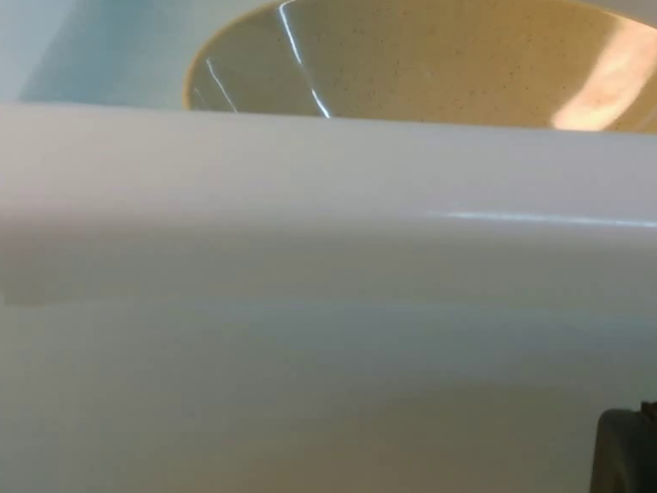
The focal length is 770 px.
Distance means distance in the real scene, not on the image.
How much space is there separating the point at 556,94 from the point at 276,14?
138mm

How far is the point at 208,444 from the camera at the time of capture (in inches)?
7.84

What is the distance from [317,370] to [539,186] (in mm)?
66

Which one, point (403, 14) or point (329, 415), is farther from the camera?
point (403, 14)

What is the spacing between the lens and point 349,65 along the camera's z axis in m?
0.365

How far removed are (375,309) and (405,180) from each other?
0.030 meters

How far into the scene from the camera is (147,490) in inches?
8.54

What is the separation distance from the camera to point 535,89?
37.2cm

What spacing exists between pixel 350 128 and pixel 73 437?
4.21 inches

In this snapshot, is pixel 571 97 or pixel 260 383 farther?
pixel 571 97

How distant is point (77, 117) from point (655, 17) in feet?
1.246

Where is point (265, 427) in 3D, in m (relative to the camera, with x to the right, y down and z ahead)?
(-0.016, 0.046, 0.193)

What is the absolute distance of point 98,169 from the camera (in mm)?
138

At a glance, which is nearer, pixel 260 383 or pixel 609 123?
pixel 260 383

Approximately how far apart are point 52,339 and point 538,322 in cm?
10.3

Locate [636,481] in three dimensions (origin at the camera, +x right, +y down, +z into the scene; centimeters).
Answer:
(3.7, 2.9, 9.1)

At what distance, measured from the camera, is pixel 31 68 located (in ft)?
1.508

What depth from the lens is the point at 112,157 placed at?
13.9cm

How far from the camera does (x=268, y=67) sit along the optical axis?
0.347 meters

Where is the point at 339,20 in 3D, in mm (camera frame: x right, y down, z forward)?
(6, -104, 360)

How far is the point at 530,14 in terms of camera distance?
37.3 cm
